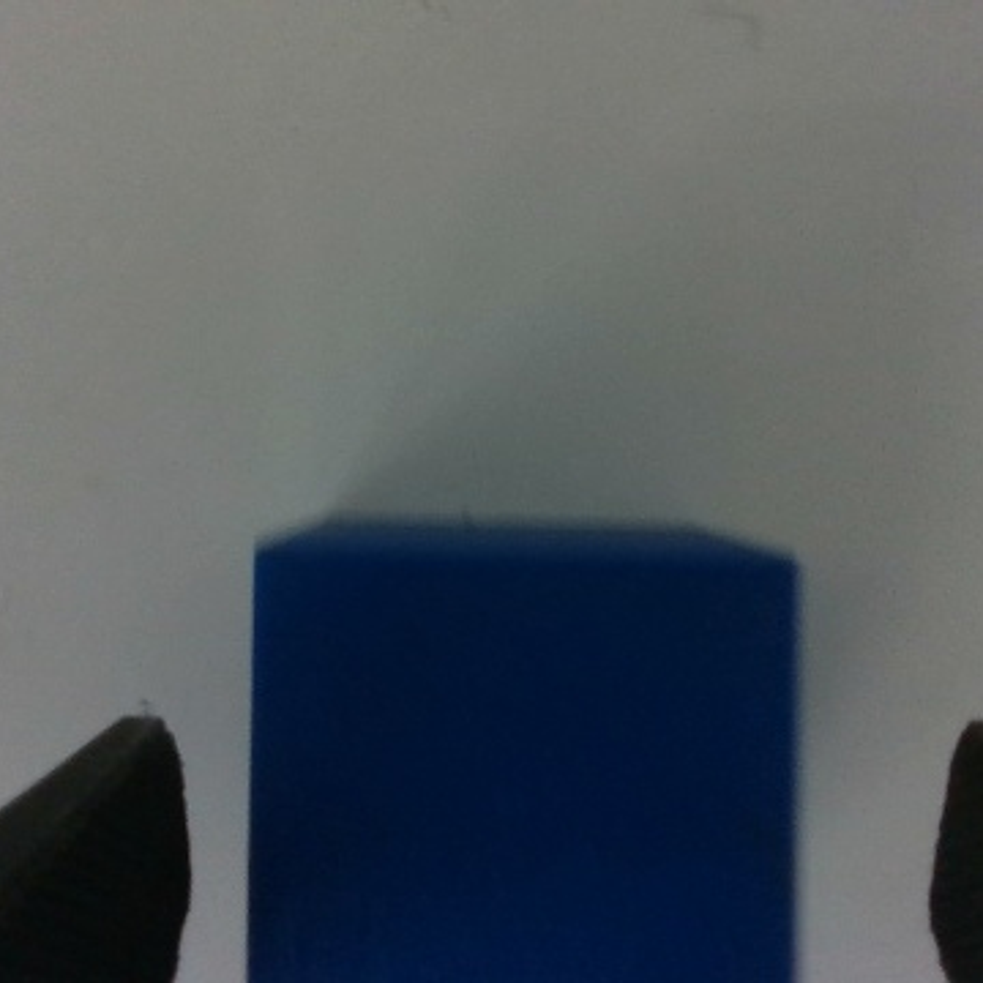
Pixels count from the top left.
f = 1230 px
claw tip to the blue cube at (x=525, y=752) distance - 0.3 inches
